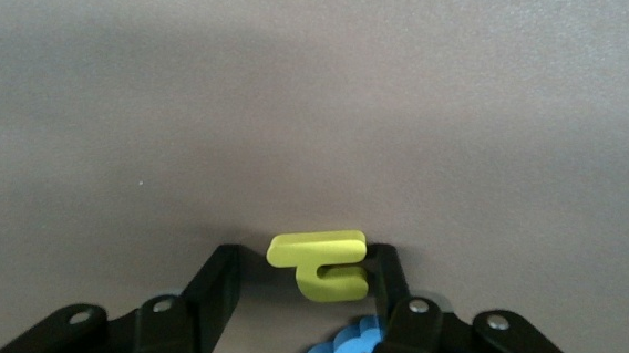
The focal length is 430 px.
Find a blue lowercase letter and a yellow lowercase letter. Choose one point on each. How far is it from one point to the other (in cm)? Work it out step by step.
Blue lowercase letter: pixel (346, 351), depth ≈ 15.1 cm
Yellow lowercase letter: pixel (320, 266), depth ≈ 14.7 cm
Difference across the image ≈ 3.3 cm
Depth difference = 15.1 - 14.7 = 0.4 cm
Distance = sqrt(difference across the image^2 + depth difference^2) = sqrt(3.3^2 + 0.4^2) = 3.3 cm
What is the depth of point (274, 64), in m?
0.139
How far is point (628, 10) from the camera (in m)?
0.136
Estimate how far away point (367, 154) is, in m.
0.145
